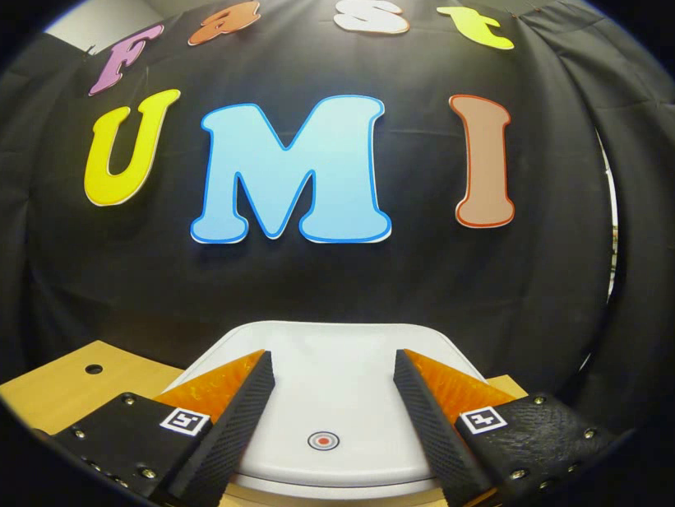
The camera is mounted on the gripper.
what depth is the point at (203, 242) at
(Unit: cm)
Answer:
42.0 centimeters
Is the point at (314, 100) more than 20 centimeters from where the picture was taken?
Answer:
Yes
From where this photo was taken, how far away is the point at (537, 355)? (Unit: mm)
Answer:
448 millimeters
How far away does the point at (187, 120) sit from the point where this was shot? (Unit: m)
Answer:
0.397 meters
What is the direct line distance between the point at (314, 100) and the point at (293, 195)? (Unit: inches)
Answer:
8.1 inches
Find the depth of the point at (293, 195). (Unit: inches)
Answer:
15.7 inches
